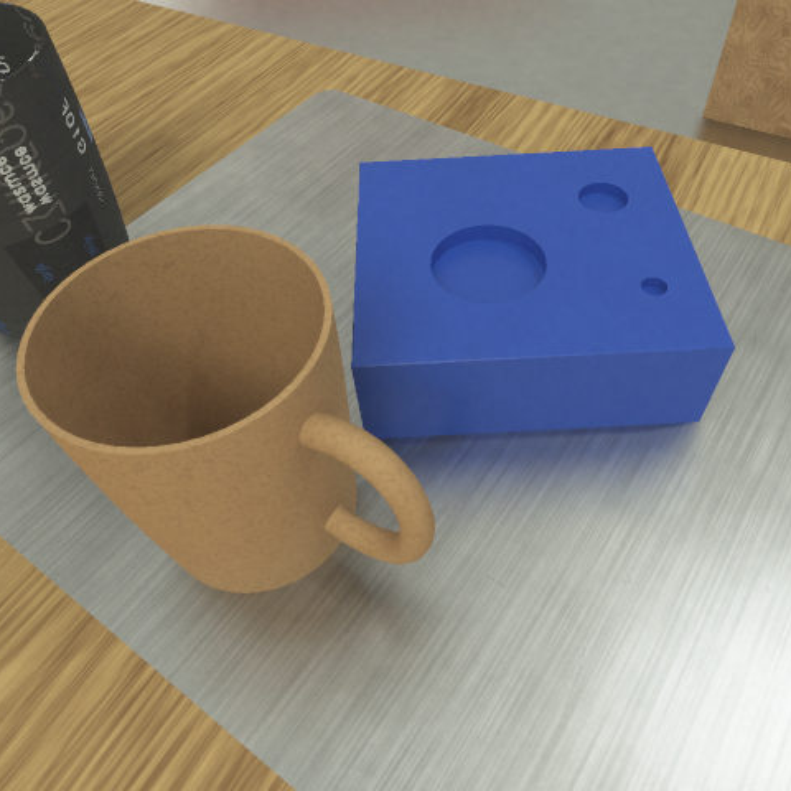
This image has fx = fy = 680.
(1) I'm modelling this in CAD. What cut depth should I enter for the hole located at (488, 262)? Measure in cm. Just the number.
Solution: 0.8
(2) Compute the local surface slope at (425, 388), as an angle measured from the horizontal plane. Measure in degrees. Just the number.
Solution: 90
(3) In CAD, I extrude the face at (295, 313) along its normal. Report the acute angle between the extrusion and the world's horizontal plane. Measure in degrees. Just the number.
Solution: 2
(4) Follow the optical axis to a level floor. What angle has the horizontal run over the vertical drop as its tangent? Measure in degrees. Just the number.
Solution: 38
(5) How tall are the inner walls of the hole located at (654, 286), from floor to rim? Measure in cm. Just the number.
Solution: 0.5
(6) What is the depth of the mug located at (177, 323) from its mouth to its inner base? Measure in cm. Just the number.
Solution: 9.5
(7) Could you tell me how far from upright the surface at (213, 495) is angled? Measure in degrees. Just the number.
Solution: 2
